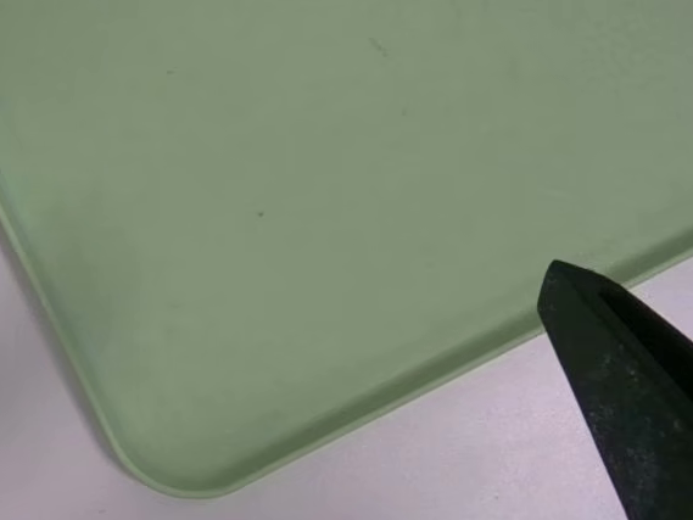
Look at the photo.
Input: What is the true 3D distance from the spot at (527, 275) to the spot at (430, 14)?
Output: 10.7 centimetres
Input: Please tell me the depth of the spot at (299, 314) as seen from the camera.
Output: 29.9 centimetres
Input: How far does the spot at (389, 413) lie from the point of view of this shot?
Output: 30.4 centimetres
